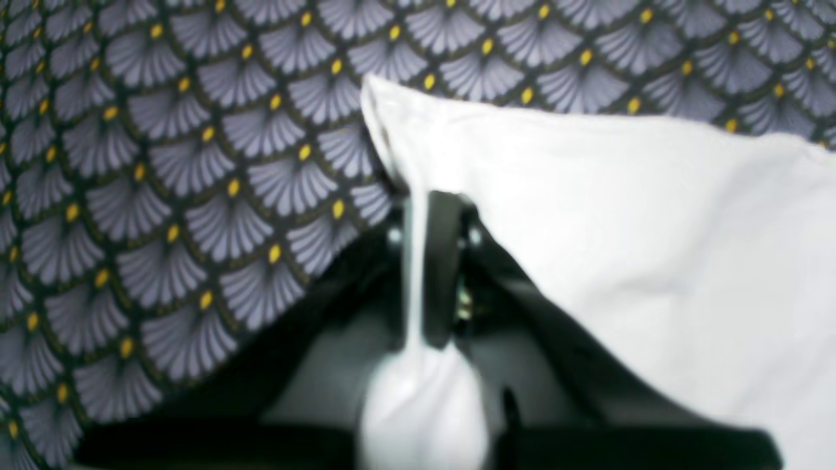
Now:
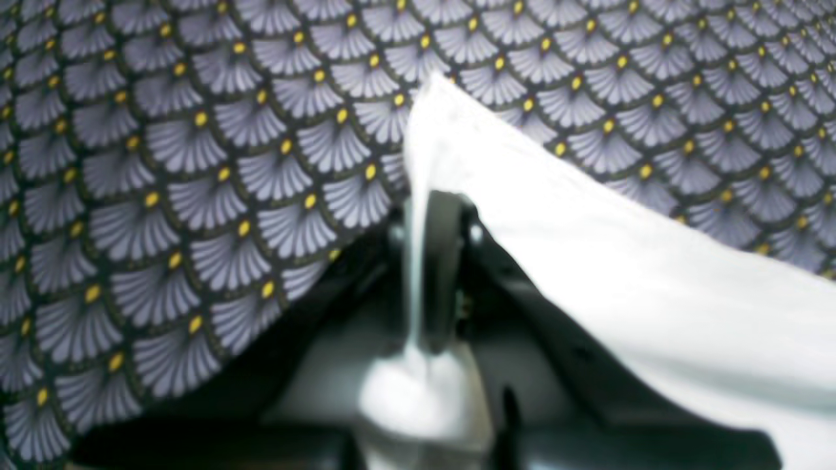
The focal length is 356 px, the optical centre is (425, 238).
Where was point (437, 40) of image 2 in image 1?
[409, 28]
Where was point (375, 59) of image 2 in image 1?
[337, 64]
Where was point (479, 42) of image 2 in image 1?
[461, 22]
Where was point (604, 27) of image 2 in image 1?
out of view
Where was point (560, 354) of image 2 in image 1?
on the gripper
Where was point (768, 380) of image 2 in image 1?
out of view
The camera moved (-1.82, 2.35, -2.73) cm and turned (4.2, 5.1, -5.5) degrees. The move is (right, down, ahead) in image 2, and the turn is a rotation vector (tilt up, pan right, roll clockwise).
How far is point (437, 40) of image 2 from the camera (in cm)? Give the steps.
Same point in image 1: (409, 28)
Lens distortion: small
Without the rotation = (409, 28) rotated by (-4.2, -5.1, 5.5) degrees = (397, 59)
Parallax in x = 397 − 437 = -40 px
Pixels from centre = 397 − 425 = -28 px
Depth = (focal length × move right − pixels from centre × move ahead) ÷ parallax = (356 × (-1.82) − (-28) × (-2.73)) ÷ (-40) = (-647.92 − 76.44) ÷ (-40) = -724.36 ÷ (-40) = 18.1 cm
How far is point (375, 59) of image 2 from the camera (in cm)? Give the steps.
Same point in image 1: (337, 64)
Lens distortion: small
Without the rotation = (337, 64) rotated by (-4.2, -5.1, 5.5) degrees = (322, 83)
Parallax in x = 322 − 375 = -53 px
Pixels from centre = 322 − 425 = -103 px
Depth = (focal length × move right − pixels from centre × move ahead) ÷ parallax = (356 × (-1.82) − (-103) × (-2.73)) ÷ (-53) = (-647.92 − 281.19) ÷ (-53) = -929.11 ÷ (-53) = 17.5 cm
